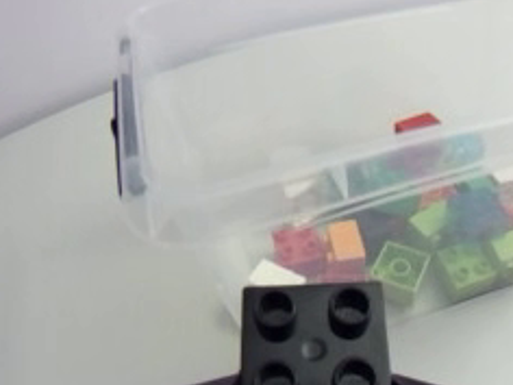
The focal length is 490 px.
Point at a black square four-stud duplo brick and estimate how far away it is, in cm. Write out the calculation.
Position in the image: (318, 377)
Edges: (242, 354), (388, 351)
Apparent size = √((388 − 242)² + (354 − 351)²) = 146 px
Actual size ≈ 3.1 cm
Distance = focal length × actual size / apparent size = 490 × 3.1 / 146 = 10.4 cm
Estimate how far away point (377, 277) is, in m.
0.248
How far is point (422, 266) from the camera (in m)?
0.255
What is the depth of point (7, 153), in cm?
47.0
